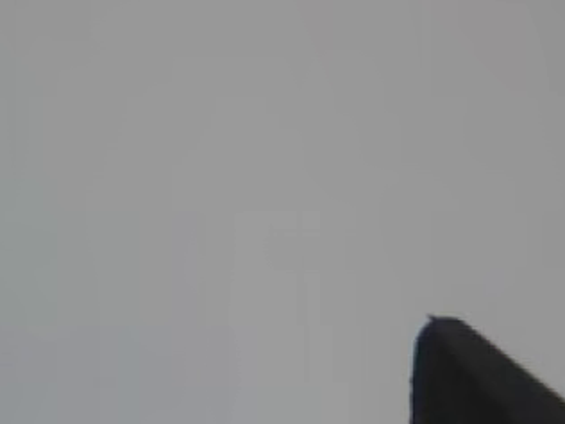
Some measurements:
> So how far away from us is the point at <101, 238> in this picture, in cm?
About 55.6 centimetres
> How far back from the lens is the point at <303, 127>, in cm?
About 56.1 centimetres
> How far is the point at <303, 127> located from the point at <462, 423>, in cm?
About 46.3 centimetres
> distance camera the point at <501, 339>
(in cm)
About 64.4 centimetres
